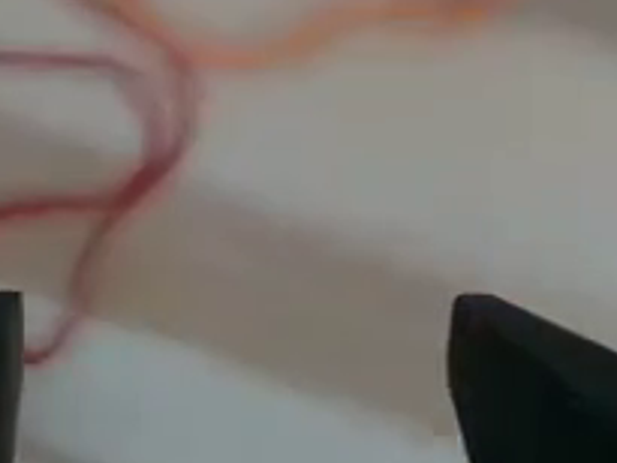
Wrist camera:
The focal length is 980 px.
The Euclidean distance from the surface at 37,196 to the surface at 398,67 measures three inches.
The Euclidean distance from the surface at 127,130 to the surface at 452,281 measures three inches.
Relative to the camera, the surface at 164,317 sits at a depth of nine inches.
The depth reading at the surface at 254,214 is eight inches.
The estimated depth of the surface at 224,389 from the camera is nine inches.
